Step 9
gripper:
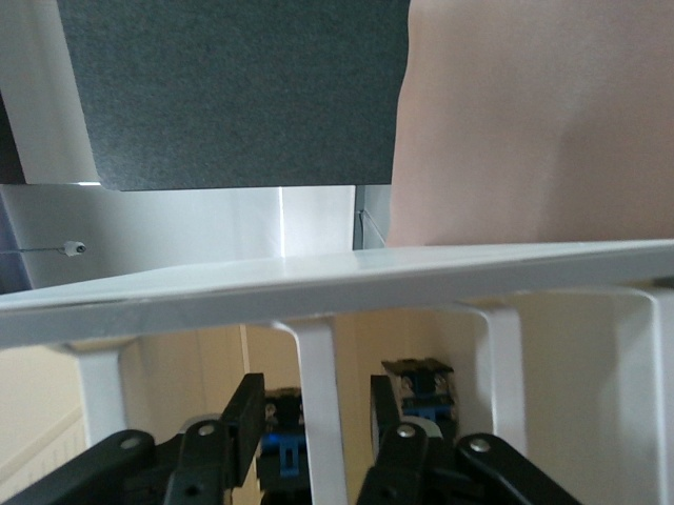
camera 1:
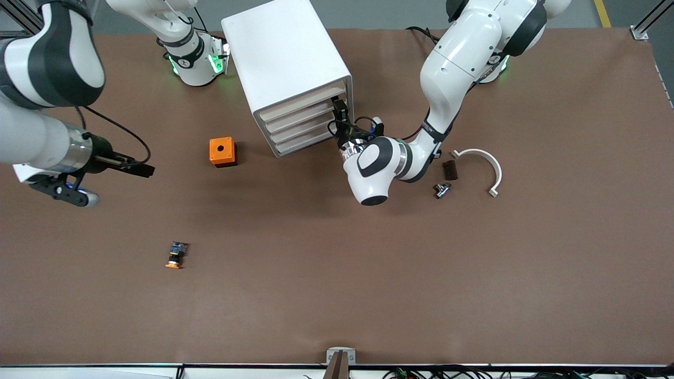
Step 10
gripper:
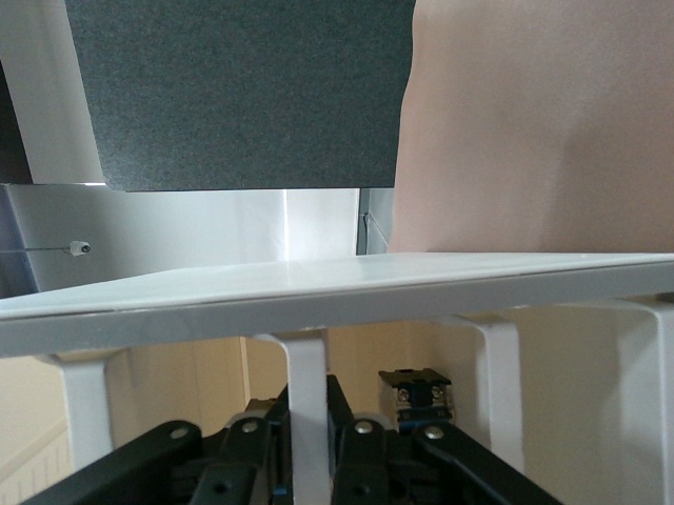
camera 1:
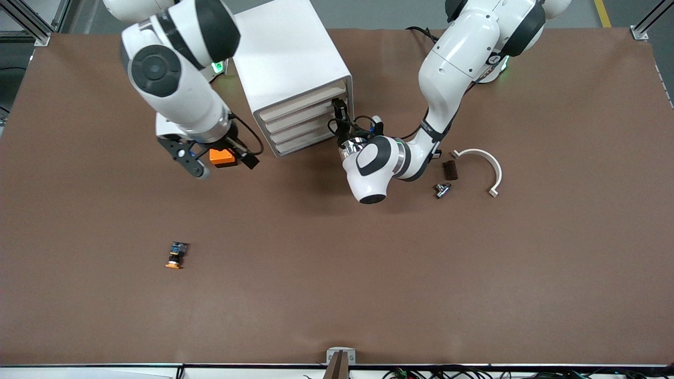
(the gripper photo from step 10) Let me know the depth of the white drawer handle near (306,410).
12.9 centimetres.
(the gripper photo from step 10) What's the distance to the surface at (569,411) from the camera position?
20.7 centimetres.
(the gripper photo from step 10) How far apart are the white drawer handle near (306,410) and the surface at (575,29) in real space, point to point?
25.0 centimetres.
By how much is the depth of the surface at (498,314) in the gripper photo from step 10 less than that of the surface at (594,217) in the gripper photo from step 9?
8.0 centimetres.
